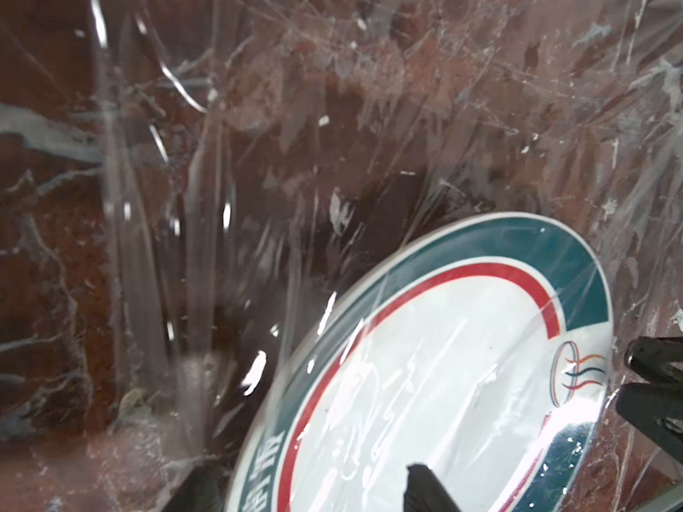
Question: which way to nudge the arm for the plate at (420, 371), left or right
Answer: Right, judging by the image.

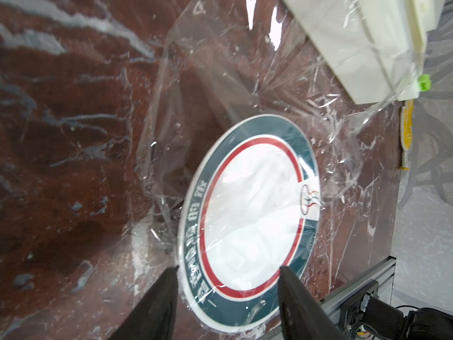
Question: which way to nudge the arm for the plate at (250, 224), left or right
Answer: Right, judging by the image.

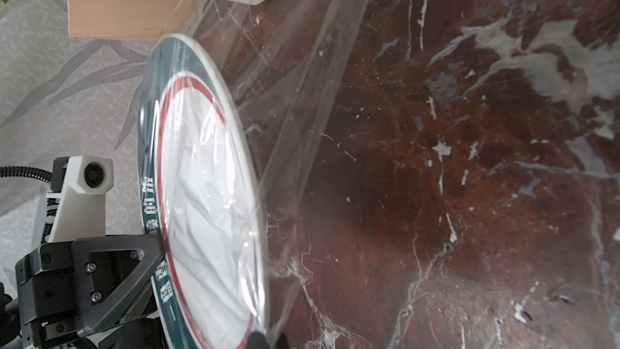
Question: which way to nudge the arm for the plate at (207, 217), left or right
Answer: Left, judging by the image.

